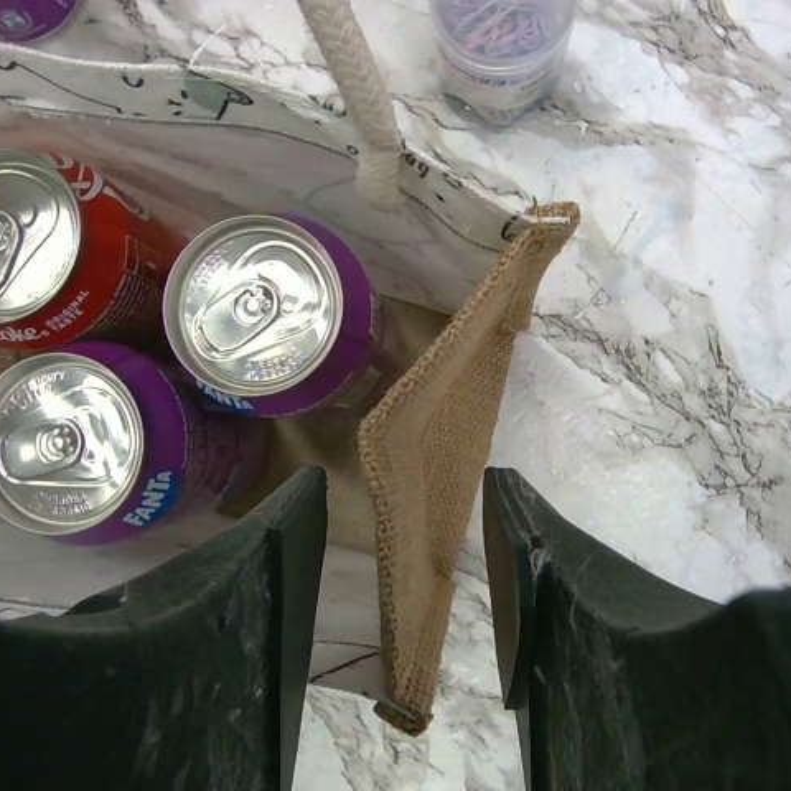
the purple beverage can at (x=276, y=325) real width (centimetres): 6.5
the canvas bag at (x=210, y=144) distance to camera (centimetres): 19.2
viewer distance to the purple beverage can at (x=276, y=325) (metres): 0.191
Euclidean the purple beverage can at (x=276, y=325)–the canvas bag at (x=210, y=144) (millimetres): 58
